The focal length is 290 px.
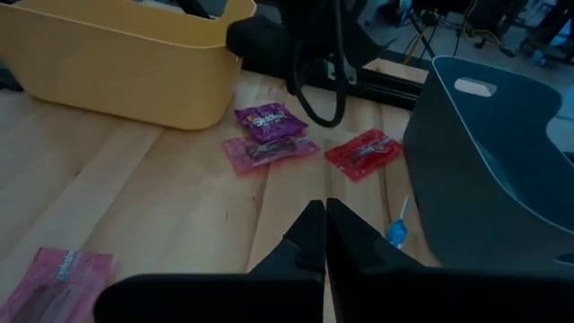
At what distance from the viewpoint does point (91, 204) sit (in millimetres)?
265

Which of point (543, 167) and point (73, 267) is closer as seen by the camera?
point (73, 267)

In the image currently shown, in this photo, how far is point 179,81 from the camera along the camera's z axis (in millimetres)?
293

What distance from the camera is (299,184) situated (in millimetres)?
333

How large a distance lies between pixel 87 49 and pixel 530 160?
53.9 centimetres

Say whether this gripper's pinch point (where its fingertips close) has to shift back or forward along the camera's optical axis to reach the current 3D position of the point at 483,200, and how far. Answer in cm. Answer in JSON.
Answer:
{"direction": "forward", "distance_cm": 12.5}

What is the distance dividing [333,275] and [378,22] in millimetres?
249

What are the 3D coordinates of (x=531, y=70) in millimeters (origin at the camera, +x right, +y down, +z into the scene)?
(2738, -1043, 3264)

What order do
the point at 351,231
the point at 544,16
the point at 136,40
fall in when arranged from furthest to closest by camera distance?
the point at 544,16 → the point at 136,40 → the point at 351,231

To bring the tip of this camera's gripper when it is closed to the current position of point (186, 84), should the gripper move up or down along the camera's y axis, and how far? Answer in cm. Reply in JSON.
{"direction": "up", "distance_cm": 9.8}

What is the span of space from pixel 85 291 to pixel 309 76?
403 mm

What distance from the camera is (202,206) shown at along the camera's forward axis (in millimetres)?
287

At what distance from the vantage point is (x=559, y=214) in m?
0.33

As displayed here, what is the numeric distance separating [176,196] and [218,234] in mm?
61

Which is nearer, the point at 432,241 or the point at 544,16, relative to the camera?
the point at 432,241

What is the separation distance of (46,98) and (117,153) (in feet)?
0.39

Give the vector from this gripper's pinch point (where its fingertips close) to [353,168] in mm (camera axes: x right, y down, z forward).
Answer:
(70, -11, 260)

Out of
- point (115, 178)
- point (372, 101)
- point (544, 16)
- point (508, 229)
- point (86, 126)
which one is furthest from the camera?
point (544, 16)

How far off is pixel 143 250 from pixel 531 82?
20.04 inches

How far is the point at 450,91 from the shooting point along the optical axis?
41.4cm

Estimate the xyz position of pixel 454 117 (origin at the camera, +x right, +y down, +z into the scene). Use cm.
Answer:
(16.2, -4.5, 28.6)

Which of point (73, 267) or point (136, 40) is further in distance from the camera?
point (136, 40)

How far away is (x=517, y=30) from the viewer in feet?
11.83

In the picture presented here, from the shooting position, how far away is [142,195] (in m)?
0.28

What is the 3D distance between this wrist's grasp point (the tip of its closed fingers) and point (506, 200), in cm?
18.3

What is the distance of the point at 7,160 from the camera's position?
0.28m

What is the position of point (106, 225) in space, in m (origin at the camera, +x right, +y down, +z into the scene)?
(-0.162, 0.056, 0.254)
